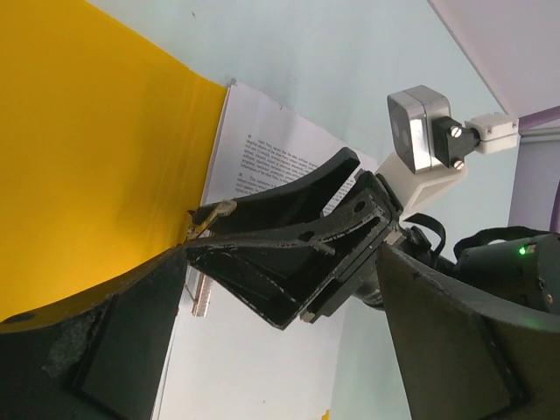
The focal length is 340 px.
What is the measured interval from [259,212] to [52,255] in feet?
0.434

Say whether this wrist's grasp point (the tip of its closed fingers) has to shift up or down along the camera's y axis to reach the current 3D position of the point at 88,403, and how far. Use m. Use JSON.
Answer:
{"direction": "down", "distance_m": 0.026}

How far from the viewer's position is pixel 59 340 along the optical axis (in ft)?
0.218

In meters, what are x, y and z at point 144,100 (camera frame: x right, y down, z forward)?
(-0.098, -0.080, 0.242)

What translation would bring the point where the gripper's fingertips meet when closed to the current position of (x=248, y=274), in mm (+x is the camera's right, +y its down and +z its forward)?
(-19, 20, 60)

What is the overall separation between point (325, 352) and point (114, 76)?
0.338m

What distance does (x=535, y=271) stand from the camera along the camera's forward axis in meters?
0.172

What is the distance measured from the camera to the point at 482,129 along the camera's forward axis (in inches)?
6.68

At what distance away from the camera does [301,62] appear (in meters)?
0.345

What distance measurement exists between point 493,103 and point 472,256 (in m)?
0.635

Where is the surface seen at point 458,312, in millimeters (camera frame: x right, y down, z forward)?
(42, 24, 81)

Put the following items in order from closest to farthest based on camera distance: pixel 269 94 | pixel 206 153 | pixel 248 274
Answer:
pixel 248 274
pixel 206 153
pixel 269 94

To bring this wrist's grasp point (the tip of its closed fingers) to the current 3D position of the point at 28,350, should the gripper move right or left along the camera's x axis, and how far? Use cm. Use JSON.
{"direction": "left", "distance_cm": 4.2}

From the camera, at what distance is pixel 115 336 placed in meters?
0.088

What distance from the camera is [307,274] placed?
0.203 metres

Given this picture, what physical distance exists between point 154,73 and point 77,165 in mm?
85

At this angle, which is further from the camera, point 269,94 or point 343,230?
point 269,94

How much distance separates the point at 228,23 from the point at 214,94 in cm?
6.5

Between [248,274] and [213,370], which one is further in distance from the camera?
[213,370]

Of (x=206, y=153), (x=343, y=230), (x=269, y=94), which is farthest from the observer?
(x=269, y=94)

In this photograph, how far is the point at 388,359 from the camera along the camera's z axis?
1.574 feet

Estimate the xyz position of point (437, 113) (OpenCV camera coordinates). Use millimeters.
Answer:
(81, -52, 179)

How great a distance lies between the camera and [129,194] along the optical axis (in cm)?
23.9

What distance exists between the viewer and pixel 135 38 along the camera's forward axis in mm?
234

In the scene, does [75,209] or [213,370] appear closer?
[75,209]

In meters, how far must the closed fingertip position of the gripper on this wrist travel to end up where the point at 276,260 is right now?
0.053

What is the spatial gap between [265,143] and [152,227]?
12.7cm
